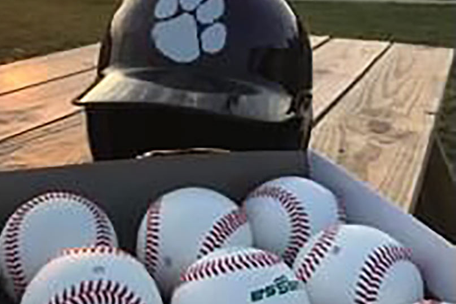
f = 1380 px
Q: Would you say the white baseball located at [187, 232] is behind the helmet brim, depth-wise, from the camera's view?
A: No.
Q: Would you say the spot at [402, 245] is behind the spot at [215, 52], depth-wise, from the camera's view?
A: No.
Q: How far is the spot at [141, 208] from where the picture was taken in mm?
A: Roughly 951 mm.
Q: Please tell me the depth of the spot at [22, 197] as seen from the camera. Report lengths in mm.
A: About 942 mm from the camera.
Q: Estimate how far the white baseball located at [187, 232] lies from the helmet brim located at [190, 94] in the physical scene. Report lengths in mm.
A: They're about 234 mm apart.
